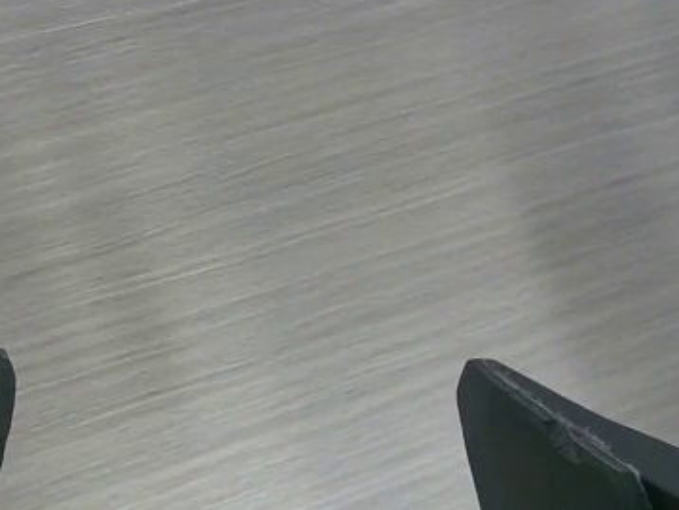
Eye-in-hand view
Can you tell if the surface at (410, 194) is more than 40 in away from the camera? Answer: No.
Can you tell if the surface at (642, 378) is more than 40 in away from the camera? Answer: No.
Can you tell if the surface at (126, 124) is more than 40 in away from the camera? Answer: No.
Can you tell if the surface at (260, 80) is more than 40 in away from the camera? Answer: No.
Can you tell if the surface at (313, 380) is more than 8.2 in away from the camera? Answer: Yes.
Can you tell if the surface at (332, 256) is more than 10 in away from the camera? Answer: Yes.
